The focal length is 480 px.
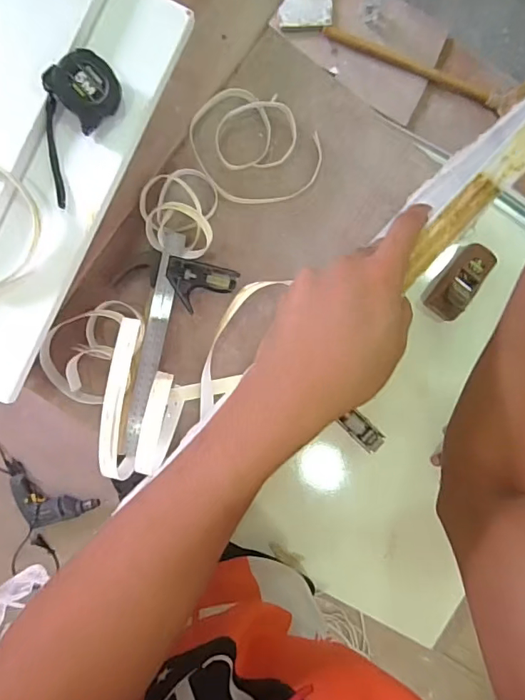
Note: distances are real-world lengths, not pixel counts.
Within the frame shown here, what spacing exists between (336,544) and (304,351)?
0.52m

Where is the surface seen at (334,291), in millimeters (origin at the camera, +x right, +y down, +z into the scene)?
(43, -36, 289)

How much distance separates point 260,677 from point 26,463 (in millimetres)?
1259

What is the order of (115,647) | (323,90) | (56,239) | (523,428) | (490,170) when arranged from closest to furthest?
(115,647) < (490,170) < (523,428) < (56,239) < (323,90)

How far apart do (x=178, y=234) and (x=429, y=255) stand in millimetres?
395

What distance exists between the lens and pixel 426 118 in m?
1.41

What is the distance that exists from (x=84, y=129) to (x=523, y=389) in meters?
0.51

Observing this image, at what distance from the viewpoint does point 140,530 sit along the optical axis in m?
0.27

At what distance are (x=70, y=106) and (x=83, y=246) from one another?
0.488ft

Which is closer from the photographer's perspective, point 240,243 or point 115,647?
point 115,647

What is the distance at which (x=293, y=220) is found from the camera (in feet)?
2.23

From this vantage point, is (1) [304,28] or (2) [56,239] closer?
(2) [56,239]

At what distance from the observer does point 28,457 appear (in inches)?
54.61

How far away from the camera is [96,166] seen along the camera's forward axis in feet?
1.79

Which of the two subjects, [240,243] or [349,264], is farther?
[240,243]

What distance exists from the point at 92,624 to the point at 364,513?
52.1cm

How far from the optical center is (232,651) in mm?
360

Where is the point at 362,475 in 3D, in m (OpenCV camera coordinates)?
(0.147, 0.186, 0.706)

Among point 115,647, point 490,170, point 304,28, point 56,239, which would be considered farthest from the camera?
point 304,28

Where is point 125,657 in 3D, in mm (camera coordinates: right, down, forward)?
(-73, 164, 254)

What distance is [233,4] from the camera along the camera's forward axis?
0.63 metres

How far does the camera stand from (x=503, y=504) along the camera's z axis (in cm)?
34.7

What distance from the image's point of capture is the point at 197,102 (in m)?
0.64
